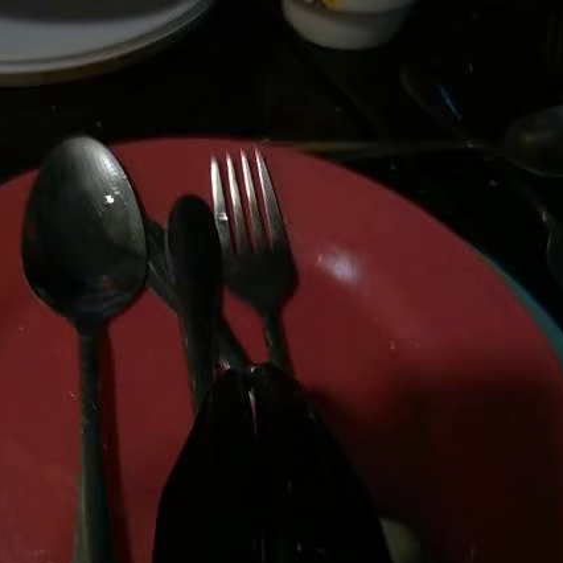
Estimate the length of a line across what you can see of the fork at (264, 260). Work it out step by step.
True size ≈ 2.4 cm
Endpoints: (224, 270), (290, 254)
Apparent size = sqrt((290 - 224)^2 + (270 - 254)^2) = 68 px
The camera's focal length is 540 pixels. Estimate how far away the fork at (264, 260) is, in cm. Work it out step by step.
Distance = focal length * true size / apparent size = 540 * 2.4 / 68 = 19.1 cm
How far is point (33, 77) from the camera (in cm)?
26.2
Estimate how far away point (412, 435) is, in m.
0.16
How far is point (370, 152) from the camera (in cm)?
23.5
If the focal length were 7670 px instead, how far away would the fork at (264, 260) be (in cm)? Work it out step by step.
Distance = focal length * true size / apparent size = 7670 * 2.4 / 68 = 270.7 cm
